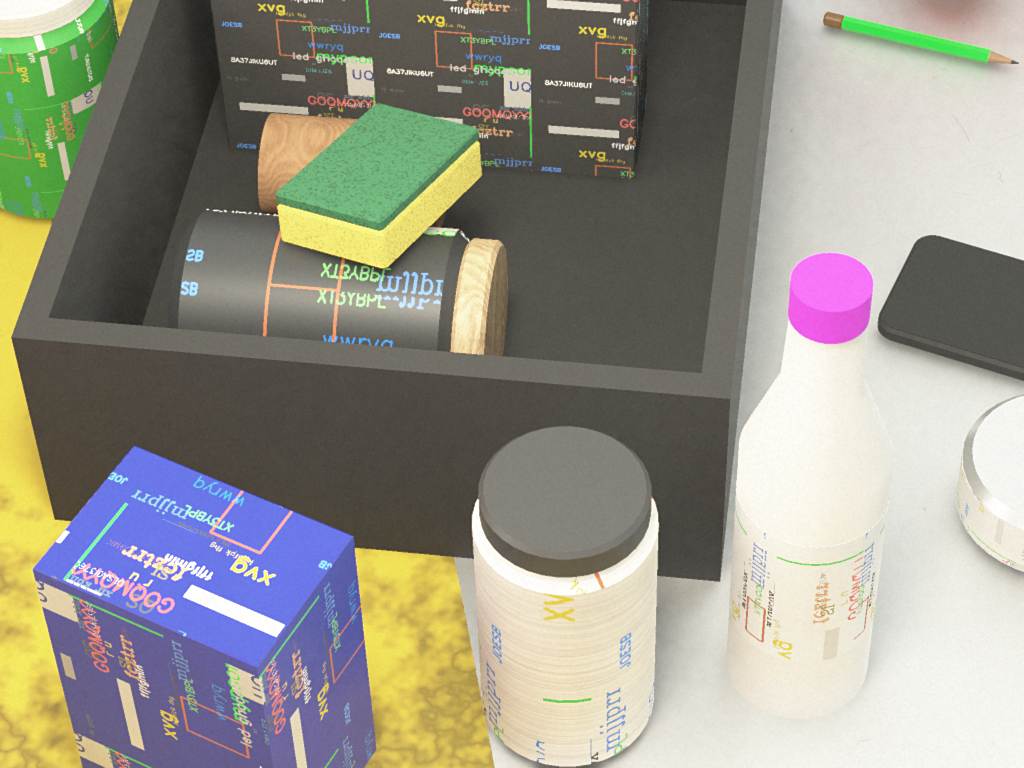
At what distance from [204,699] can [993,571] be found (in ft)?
1.204

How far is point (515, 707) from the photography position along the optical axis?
107.5cm

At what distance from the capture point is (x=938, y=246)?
1288 mm

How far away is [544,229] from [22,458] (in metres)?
0.279

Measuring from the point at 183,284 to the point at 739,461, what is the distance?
28.3 cm

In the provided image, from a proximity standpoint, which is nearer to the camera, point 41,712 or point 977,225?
point 41,712

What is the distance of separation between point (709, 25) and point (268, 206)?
0.272 m

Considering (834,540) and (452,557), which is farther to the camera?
(452,557)

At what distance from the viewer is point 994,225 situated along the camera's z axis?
130.9 cm

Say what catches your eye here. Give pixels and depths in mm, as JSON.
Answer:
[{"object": "box", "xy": [206, 628], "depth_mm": 976}, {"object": "pencil", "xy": [914, 39], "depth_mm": 1395}]

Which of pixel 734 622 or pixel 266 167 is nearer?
pixel 734 622

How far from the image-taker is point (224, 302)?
3.845ft

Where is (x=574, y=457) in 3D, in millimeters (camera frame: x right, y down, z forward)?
(24, 28, 1028)

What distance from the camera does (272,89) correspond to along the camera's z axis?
132.1 cm

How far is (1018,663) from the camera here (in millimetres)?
1131

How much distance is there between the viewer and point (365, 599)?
1.164 m

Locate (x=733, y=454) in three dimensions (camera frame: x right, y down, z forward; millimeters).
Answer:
(101, 32, 1206)

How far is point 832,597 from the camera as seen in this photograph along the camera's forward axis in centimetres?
105.4
